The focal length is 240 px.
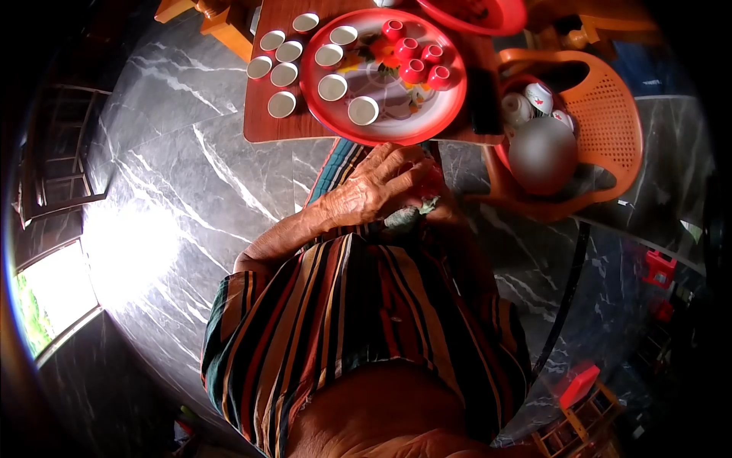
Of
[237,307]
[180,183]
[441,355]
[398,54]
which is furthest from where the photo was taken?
[180,183]

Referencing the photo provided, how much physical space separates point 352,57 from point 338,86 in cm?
8.7

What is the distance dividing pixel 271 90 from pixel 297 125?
10.9 cm

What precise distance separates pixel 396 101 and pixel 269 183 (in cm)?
70.1

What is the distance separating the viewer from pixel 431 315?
0.758 feet

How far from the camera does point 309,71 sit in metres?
0.392

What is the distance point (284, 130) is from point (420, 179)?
0.326 metres

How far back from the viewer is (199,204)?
0.969 metres

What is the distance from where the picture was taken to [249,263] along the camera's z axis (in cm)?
33.0

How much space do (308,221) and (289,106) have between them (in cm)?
25.9

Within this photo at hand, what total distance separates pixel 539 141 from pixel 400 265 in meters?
0.585

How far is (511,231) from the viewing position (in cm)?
101.5

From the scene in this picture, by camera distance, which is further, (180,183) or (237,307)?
(180,183)

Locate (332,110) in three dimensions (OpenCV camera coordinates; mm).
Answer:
(-66, -234, 418)

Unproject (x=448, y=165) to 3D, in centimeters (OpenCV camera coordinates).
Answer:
(18.4, -14.1, 48.3)

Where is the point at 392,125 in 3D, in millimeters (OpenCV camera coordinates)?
(54, -207, 435)

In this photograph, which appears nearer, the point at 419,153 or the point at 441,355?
the point at 441,355

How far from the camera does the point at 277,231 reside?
0.335 meters

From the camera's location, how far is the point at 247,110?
42.7 cm

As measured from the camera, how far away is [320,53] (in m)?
0.385

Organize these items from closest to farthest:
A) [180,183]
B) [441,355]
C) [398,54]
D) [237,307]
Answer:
[441,355] < [237,307] < [398,54] < [180,183]

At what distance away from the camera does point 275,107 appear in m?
0.410

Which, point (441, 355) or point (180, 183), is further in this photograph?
point (180, 183)
